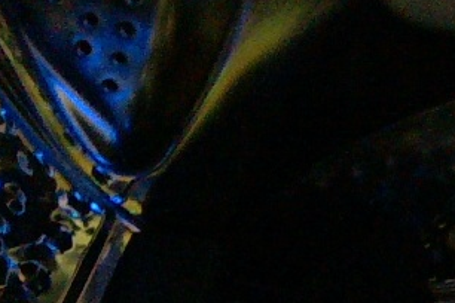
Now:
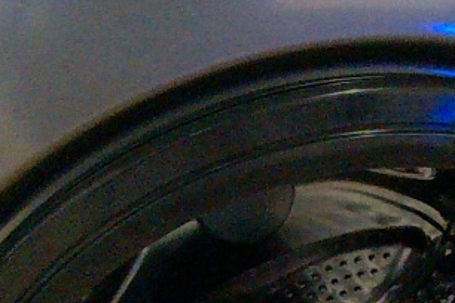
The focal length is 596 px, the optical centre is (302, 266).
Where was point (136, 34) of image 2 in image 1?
out of view
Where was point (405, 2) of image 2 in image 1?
out of view
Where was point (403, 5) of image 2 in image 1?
out of view
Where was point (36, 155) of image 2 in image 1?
out of view
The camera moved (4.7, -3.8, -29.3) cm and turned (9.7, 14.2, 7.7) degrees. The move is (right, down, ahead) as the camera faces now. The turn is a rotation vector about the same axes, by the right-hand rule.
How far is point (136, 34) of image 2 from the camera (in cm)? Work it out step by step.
In image 1: out of view, so can't triangulate
Depth ~ 16.6 cm
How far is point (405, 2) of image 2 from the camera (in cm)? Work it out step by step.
In image 1: out of view, so can't triangulate
Depth ~ 18.0 cm
